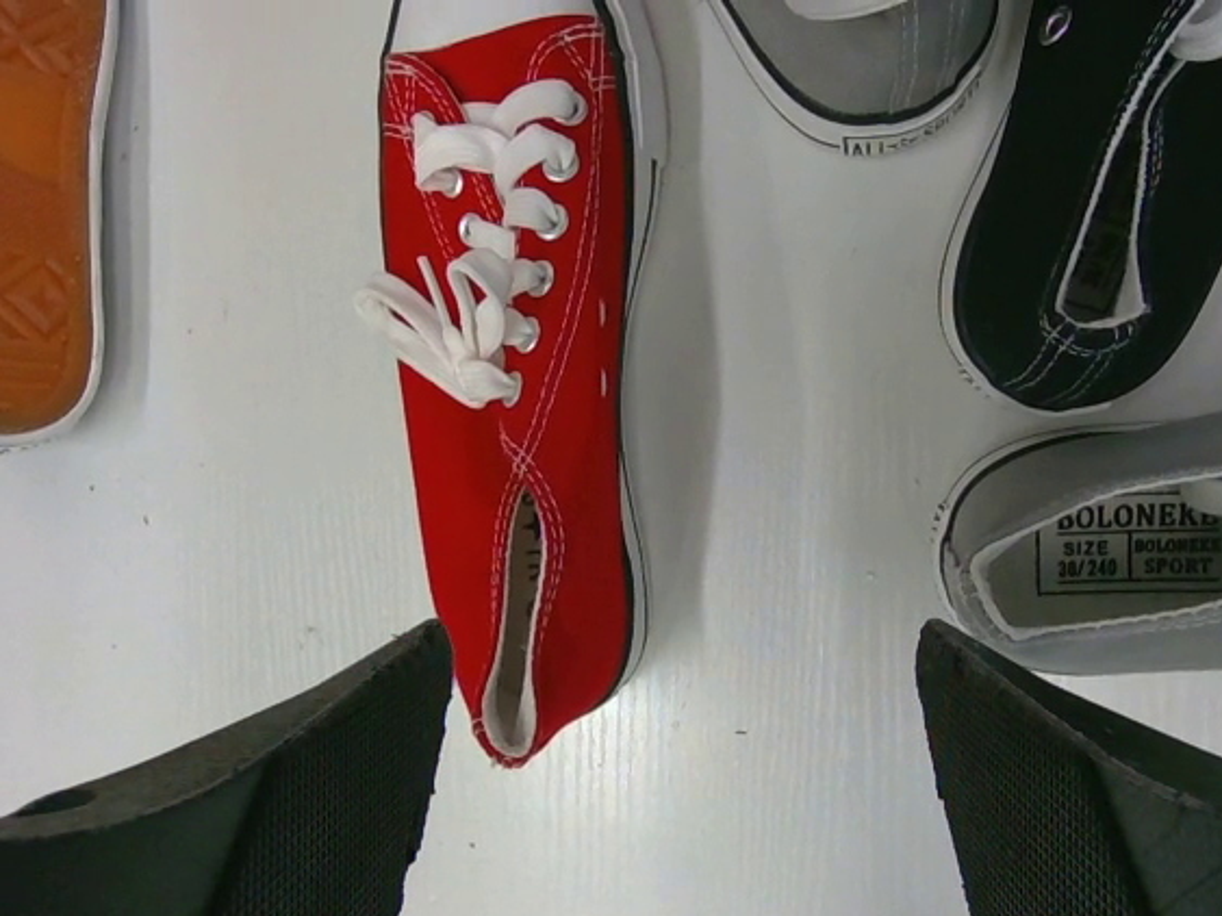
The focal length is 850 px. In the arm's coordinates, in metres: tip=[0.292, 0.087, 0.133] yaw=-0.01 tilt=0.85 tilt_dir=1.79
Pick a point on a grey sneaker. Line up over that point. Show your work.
Grey sneaker: pixel (1218, 541)
Spot straight below the gripper: (781, 572)
Offset right in the picture ≈ 0.118 m
Offset up in the picture ≈ 0.012 m
Picture right, in the arm's axes = (cos(yaw), sin(yaw)) = (cos(-0.01), sin(-0.01)) = (1.000, -0.010)
Picture up, in the arm's axes = (-sin(yaw), cos(yaw)) = (0.010, 1.000)
Move = offset right · picture right + offset up · picture up = 0.118 · (1.000, -0.010) + 0.012 · (0.010, 1.000) = (0.118, 0.011) m
Goal = tip + move = (0.292, 0.087) + (0.118, 0.011) = (0.410, 0.098) m
Length of the move = √(0.118² + 0.011²) = 0.119 m
Lined up before the move (within 0.02 m)? 0.119 ≥ 0.02, so no
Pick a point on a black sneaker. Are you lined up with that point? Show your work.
Black sneaker: pixel (1155, 109)
Spot straight below the gripper: (781, 572)
Offset right in the picture ≈ 0.091 m
Offset up in the picture ≈ 0.109 m
Picture right, in the arm's axes = (cos(yaw), sin(yaw)) = (cos(-0.01), sin(-0.01)) = (1.000, -0.010)
Picture up, in the arm's axes = (-sin(yaw), cos(yaw)) = (0.010, 1.000)
Move = offset right · picture right + offset up · picture up = 0.091 · (1.000, -0.010) + 0.109 · (0.010, 1.000) = (0.092, 0.108) m
Goal = tip + move = (0.292, 0.087) + (0.092, 0.108) = (0.384, 0.195) m
Length of the move = √(0.092² + 0.108²) = 0.142 m
Lined up (within 0.02 m)? 0.142 ≥ 0.02, so no
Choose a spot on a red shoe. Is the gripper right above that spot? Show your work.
Red shoe: pixel (524, 113)
Spot straight below the gripper: (781, 572)
Offset right in the picture ≈ -0.061 m
Offset up in the picture ≈ 0.127 m
Picture right, in the arm's axes = (cos(yaw), sin(yaw)) = (cos(-0.01), sin(-0.01)) = (1.000, -0.010)
Picture up, in the arm's axes = (-sin(yaw), cos(yaw)) = (0.010, 1.000)
Move = offset right · picture right + offset up · picture up = -0.061 · (1.000, -0.010) + 0.127 · (0.010, 1.000) = (-0.060, 0.128) m
Goal = tip + move = (0.292, 0.087) + (-0.060, 0.128) = (0.232, 0.215) m
Length of the move = √((-0.060)² + 0.128²) = 0.141 m
Lined up (within 0.02 m)? 0.141 ≥ 0.02, so no
